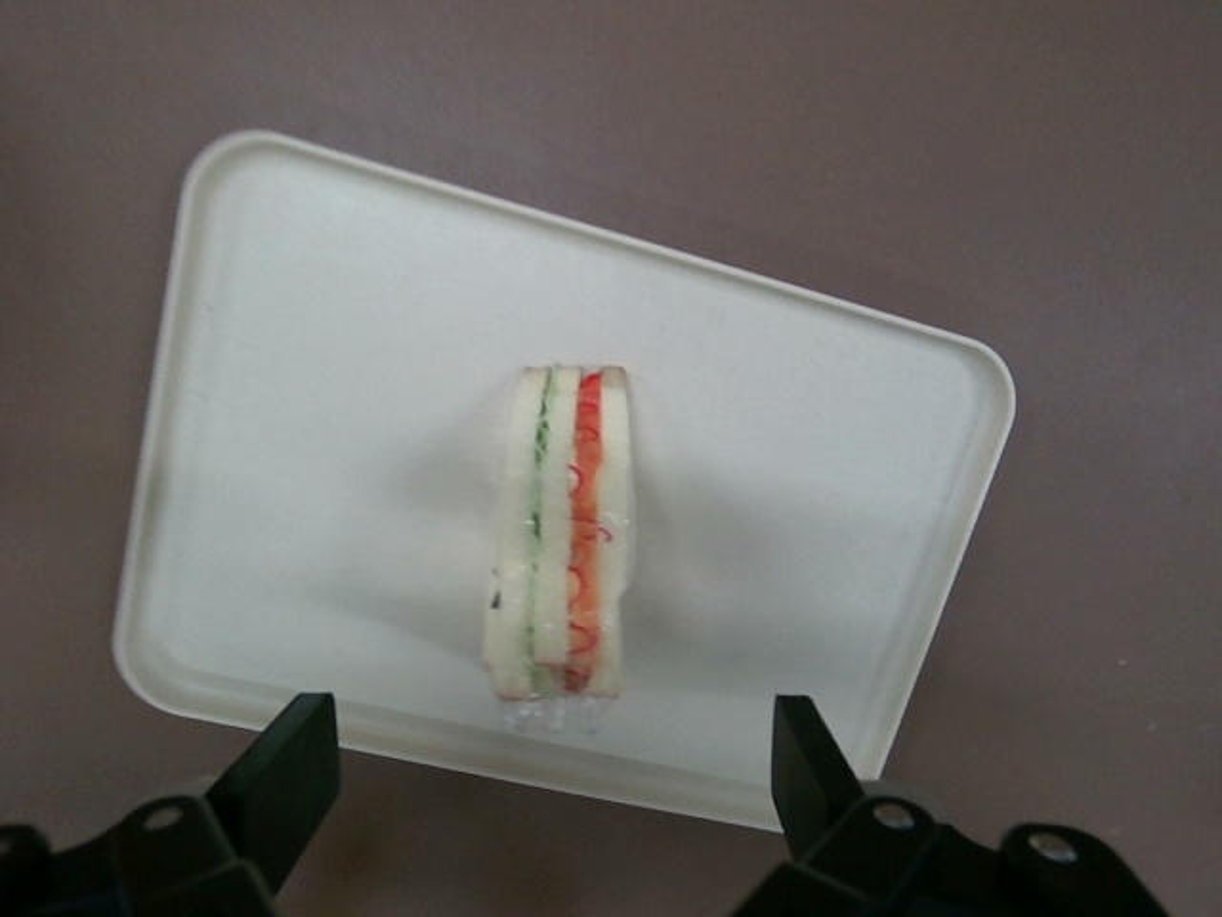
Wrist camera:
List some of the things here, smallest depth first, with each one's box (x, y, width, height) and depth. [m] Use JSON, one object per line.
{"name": "wrapped sandwich", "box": [483, 367, 151, 361], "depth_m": 0.274}
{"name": "white tray", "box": [115, 132, 899, 695], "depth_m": 0.327}

